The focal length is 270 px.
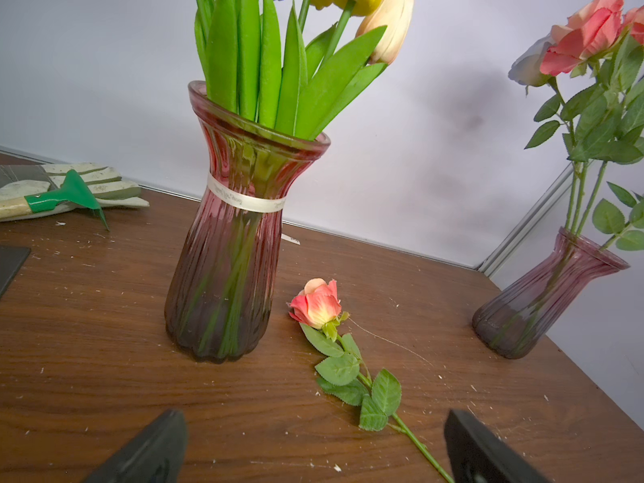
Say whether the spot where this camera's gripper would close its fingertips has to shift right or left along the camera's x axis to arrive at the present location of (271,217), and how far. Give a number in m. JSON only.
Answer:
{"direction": "left", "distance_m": 0.037}

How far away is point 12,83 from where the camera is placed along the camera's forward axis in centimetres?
38.5

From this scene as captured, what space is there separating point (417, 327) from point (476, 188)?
41.6 centimetres

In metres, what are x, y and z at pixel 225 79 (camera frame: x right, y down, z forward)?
(-0.058, -0.091, 0.168)

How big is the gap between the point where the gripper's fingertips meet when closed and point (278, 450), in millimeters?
177

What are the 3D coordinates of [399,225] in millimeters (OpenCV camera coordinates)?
(196, -34, 700)

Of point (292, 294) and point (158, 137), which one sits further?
point (158, 137)

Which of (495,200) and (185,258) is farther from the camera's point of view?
(495,200)

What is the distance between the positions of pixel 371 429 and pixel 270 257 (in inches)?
7.51

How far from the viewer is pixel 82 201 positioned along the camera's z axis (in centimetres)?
31.2

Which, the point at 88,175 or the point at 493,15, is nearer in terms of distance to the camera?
the point at 88,175

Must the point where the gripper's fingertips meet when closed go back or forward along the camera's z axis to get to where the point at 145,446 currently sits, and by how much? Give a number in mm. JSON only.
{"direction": "back", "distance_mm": 30}

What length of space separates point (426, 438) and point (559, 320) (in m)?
0.632

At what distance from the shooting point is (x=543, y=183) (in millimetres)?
748

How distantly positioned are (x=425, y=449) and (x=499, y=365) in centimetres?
27.6

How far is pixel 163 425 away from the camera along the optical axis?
7.2 cm

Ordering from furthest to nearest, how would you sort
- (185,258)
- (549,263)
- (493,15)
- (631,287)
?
(631,287) → (493,15) → (549,263) → (185,258)

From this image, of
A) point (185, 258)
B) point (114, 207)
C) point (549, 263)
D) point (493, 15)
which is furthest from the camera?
point (493, 15)

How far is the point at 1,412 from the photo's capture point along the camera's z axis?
0.171 m

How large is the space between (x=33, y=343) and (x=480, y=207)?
858 mm

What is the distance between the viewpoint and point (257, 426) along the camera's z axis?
0.760 ft

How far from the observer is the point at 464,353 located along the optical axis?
456mm

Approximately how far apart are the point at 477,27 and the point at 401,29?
1.384 ft

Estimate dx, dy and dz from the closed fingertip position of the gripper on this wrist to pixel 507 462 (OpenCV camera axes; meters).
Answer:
(0.045, -0.011, -0.033)

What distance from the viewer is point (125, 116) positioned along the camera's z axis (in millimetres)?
438

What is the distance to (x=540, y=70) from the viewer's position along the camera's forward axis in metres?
0.426

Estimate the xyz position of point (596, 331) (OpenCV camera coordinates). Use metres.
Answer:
(0.627, 0.193, 0.629)
